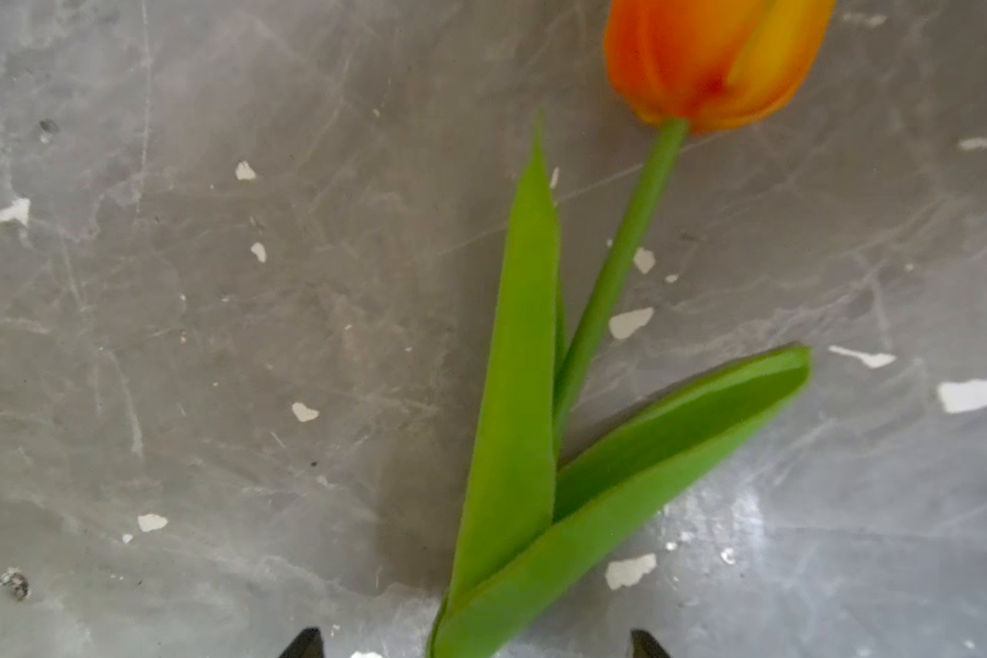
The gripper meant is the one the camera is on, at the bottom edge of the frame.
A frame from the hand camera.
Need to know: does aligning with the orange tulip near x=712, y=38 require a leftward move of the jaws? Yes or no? no
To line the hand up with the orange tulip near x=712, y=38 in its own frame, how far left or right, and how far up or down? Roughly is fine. It's 4 cm to the right and 10 cm up.
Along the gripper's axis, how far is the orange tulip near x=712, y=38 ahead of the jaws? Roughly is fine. Looks like 3 cm.
